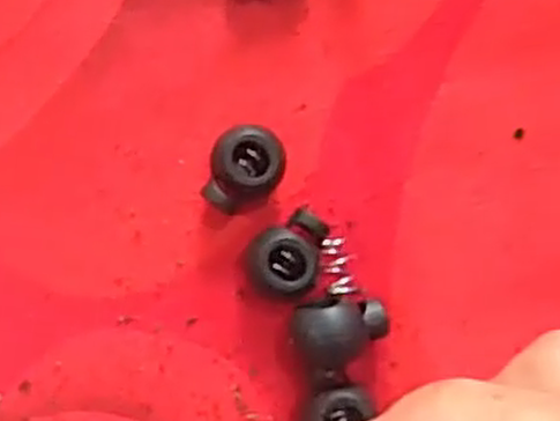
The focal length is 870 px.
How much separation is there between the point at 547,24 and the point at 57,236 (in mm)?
115

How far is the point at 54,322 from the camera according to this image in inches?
7.29

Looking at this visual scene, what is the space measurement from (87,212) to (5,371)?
3.9 cm

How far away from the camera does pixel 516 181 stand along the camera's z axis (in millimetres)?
195

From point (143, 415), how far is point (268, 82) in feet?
0.254

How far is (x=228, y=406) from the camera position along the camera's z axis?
0.190m

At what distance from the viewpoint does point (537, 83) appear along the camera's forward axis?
0.196 meters

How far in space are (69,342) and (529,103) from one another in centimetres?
11.1

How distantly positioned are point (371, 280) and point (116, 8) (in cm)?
8.1

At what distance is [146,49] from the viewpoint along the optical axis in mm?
190

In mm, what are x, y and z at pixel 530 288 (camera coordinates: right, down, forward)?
(51, 16, 193)

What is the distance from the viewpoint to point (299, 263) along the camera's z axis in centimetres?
18.3

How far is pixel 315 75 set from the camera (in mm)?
194

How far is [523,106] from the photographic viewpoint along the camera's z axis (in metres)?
0.195

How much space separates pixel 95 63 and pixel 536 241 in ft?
0.332

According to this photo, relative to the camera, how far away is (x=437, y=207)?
19.1cm

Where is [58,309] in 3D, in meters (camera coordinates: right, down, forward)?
(-0.048, 0.022, 0.185)

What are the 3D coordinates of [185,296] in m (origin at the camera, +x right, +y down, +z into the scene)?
(-0.021, 0.019, 0.190)
